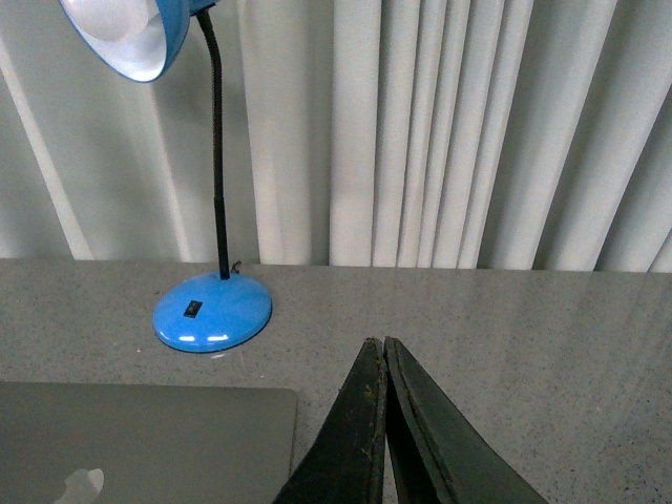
Which is more close to camera, the point at (617, 397) or the point at (91, 455)?
=> the point at (91, 455)
What depth would a depth sensor at the camera report for the point at (580, 154)?
=> 54.6 centimeters
Estimate the distance that separates the point at (617, 397) and the point at (91, 455).
=> 48.4 centimeters
Does the camera see the point at (477, 105) from a shorter distance than the point at (372, 353)?
=> no
Could you tell me how far apart the point at (27, 249) and the point at (552, 62) really are?
=> 77.0 centimeters
How far are the point at (477, 105) and the point at (372, 353) from each other?
=> 45.5 centimeters
